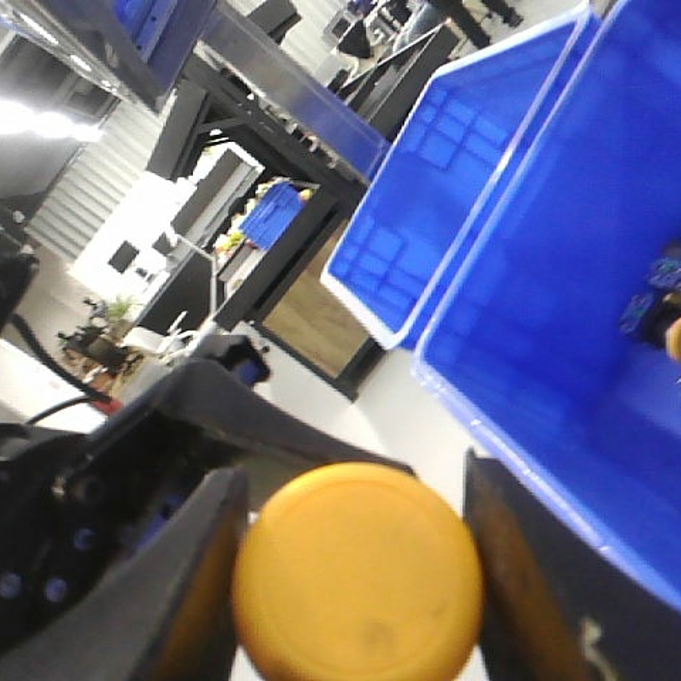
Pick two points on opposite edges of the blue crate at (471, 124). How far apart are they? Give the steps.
True size: about 32.2 cm
Edge pixels: (360, 319), (527, 30)
Size in the image = sqrt((527 - 360)^2 + (319 - 30)^2) = 334 px
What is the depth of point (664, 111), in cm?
53.6
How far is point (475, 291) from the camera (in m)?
0.54
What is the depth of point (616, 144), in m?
0.54
